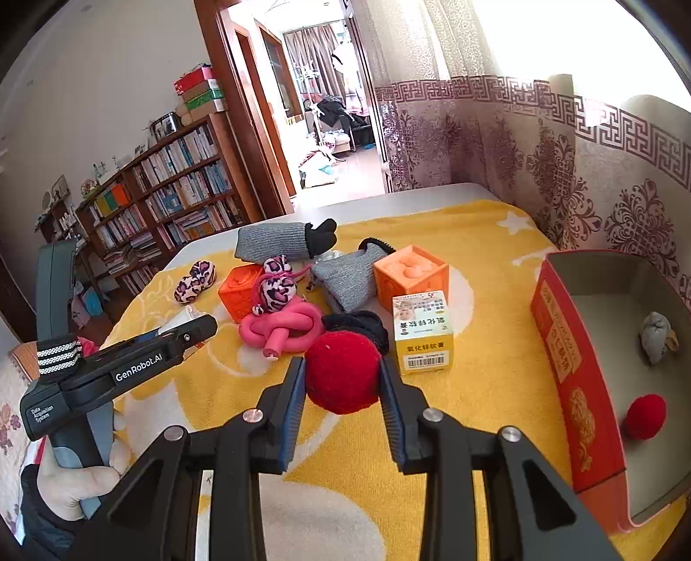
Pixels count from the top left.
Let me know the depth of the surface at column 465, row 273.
11.7 inches

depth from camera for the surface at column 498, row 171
16.3 inches

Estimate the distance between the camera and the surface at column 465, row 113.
16.9 inches

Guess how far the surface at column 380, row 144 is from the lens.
56.1 inches

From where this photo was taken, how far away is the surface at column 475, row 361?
8.0 inches

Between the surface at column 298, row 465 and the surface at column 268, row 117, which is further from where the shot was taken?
the surface at column 268, row 117

